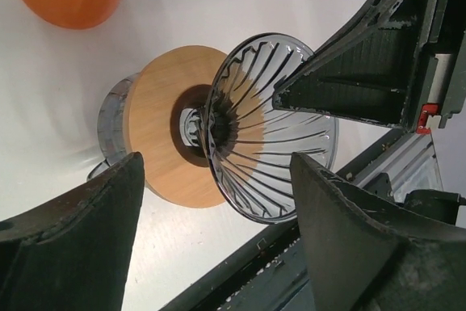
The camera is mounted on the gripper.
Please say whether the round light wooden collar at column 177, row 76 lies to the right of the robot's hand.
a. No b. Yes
a
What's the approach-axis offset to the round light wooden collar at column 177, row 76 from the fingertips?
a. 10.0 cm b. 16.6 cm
a
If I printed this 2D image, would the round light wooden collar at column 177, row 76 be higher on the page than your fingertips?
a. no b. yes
b
